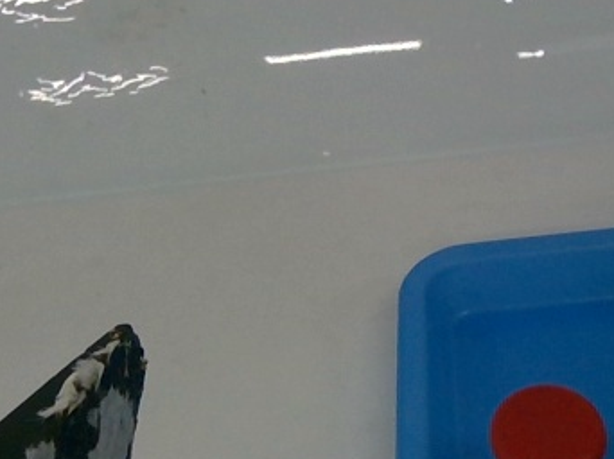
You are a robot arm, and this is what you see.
Which is nearer the gripper: the shallow blue tray seen at <575, 309>, or the red button seen at <548, 431>? -> the red button
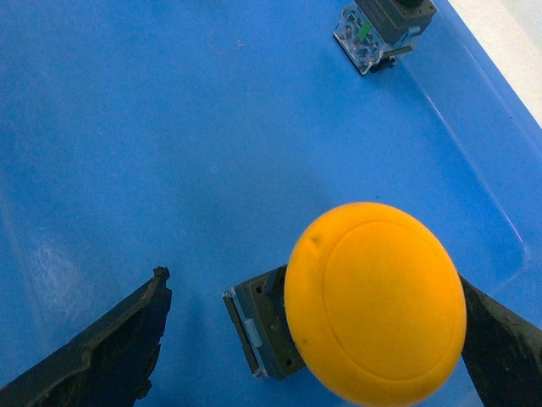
Which is nearer the gripper: the shallow blue tray seen at <179, 135>, or the yellow button seen at <375, 300>? -> the yellow button
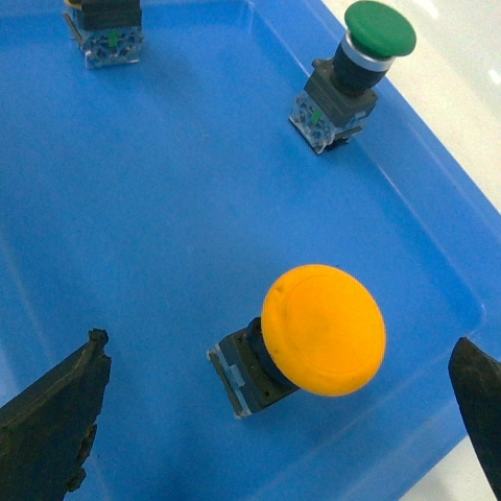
Which is nearer the gripper: the shallow blue tray seen at <136, 200>, or the yellow button seen at <321, 320>? -> the yellow button
